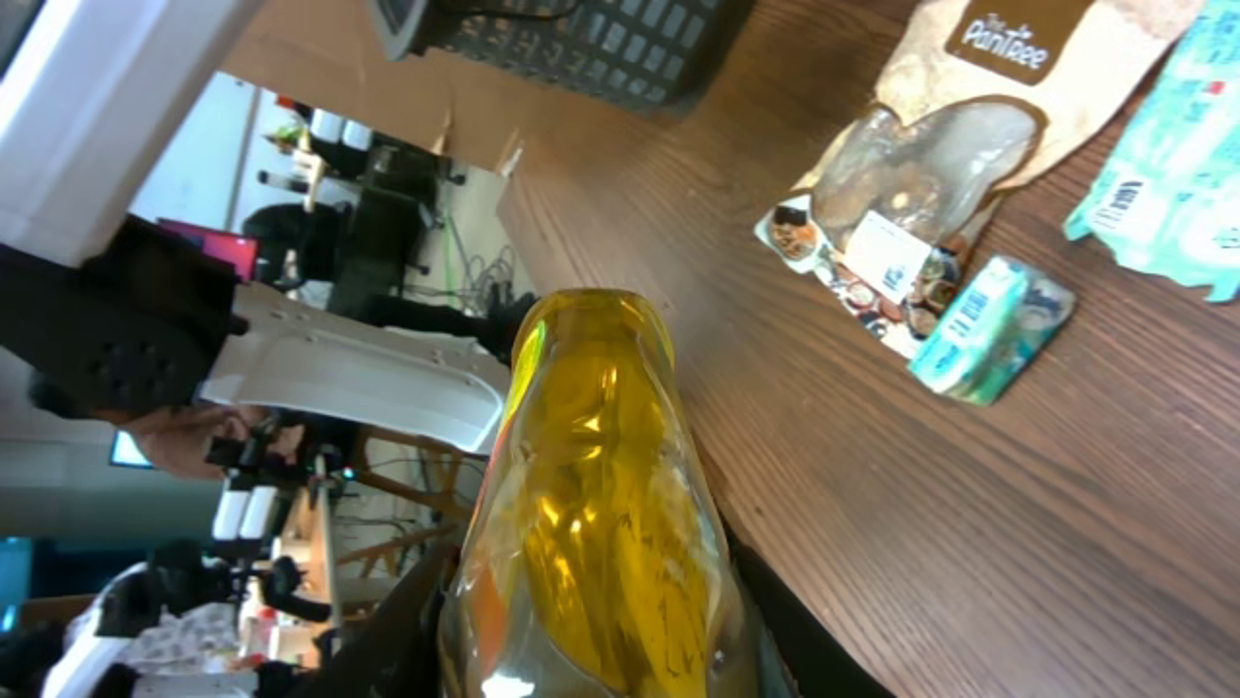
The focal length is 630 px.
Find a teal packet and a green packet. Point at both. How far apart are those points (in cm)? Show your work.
Teal packet: pixel (1159, 206), depth ~ 28.3 cm
Green packet: pixel (1014, 307), depth ~ 30.4 cm
Offset in the image plane ~ 7.0 cm
Depth offset = 30.4 - 28.3 = 2.1 cm
Straight-line distance = sqrt(offset in the image plane**2 + depth offset**2) = sqrt(7.0**2 + 2.1**2) = 7.3 cm
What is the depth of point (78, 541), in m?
3.657
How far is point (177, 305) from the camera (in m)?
0.332
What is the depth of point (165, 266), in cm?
33.6
